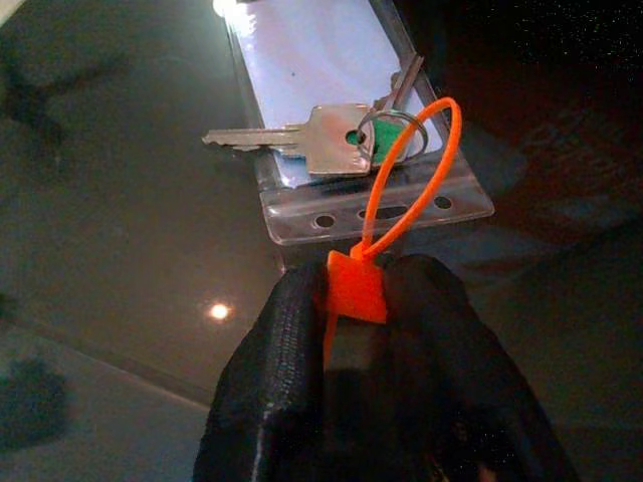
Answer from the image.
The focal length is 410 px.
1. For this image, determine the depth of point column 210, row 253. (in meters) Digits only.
0.119
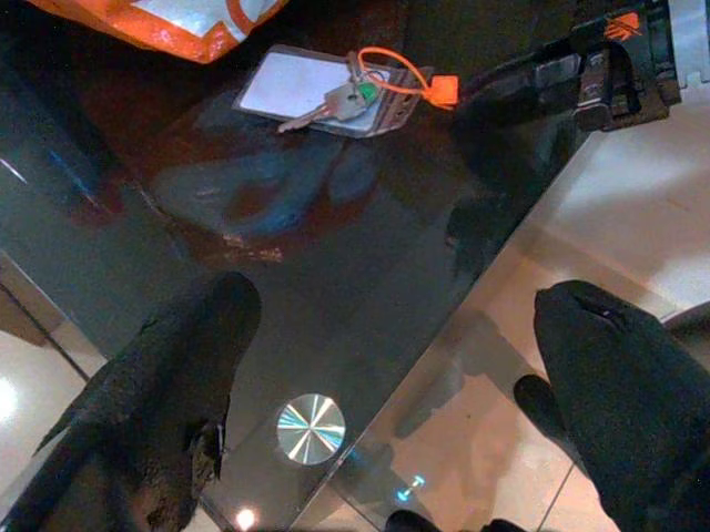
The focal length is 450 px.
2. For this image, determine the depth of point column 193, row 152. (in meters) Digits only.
0.287
